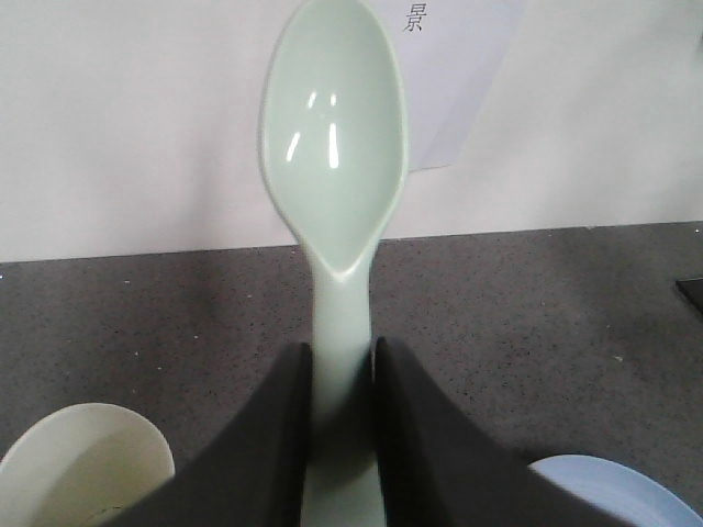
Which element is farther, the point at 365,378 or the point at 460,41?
the point at 460,41

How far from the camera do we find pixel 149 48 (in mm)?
411

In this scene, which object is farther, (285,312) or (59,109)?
(285,312)

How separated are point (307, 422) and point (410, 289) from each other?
50.1 centimetres

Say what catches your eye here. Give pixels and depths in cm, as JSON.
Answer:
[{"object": "white paper sheet", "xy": [467, 99], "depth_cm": 51.1}, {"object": "spoon", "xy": [332, 144], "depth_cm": 12.8}, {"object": "wall", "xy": [111, 132], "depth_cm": 45.2}]

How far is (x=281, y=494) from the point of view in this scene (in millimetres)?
66

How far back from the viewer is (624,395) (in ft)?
1.79

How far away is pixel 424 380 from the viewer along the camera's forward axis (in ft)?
0.32

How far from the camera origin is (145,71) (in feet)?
1.39

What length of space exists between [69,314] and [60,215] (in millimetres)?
91

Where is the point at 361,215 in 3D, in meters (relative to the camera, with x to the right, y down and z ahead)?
(0.004, -0.006, 0.122)

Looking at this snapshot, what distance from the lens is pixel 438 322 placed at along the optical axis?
56.8 centimetres

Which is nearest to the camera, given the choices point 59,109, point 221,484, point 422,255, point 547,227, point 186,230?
point 221,484

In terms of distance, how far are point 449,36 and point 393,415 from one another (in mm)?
417

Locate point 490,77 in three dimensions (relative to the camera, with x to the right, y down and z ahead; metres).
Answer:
(0.136, -0.151, 0.503)

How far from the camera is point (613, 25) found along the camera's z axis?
50.1cm

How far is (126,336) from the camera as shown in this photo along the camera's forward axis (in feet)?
1.60

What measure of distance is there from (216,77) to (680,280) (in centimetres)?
60.6
